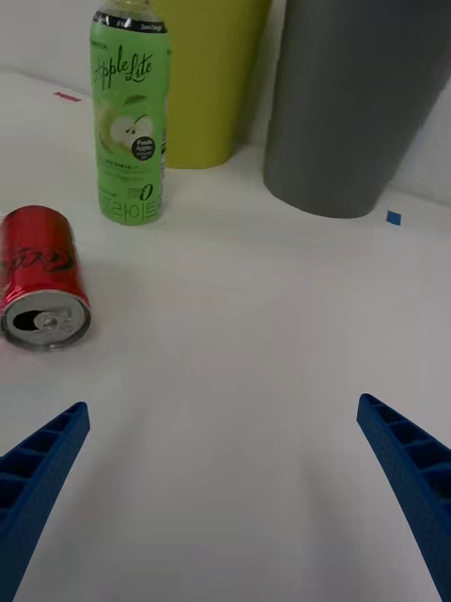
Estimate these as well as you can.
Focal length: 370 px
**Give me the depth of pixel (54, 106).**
Approx. 58 centimetres.

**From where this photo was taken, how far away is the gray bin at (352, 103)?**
Approx. 36 centimetres.

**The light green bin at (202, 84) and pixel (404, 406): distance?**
Approx. 39 centimetres.

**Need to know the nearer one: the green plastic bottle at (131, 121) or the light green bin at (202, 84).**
The green plastic bottle.

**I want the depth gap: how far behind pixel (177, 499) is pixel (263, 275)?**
Approx. 15 centimetres.

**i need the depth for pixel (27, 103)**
Approx. 57 centimetres.

